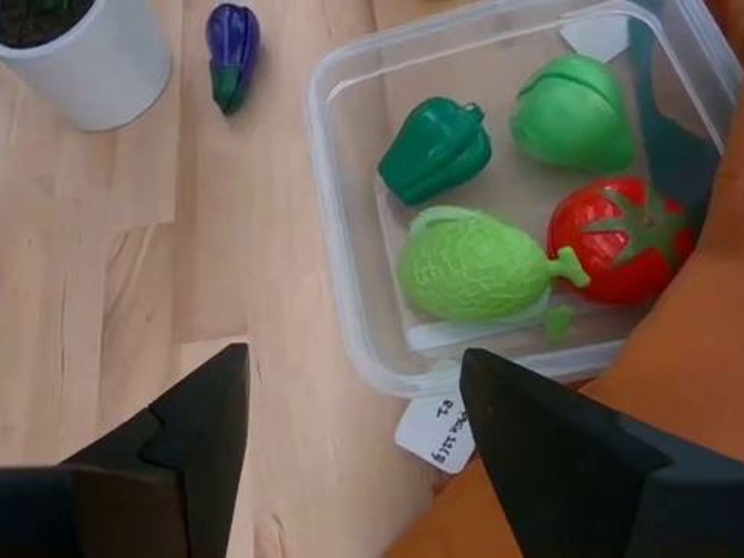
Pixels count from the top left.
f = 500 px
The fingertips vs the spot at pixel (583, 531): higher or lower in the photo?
higher
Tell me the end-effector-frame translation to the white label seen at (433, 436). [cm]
right: 4.9, down: 8.9 and forward: 9.3
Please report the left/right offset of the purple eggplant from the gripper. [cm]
left: 5.5
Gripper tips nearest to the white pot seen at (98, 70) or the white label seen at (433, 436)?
white label
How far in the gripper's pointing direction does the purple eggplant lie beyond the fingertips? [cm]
26.1
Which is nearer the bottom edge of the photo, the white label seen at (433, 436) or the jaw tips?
the white label seen at (433, 436)
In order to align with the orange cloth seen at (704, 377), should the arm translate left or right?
right
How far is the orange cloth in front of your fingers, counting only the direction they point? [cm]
3.9
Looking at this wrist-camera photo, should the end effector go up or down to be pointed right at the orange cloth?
down
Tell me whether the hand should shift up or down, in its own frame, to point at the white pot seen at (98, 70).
up
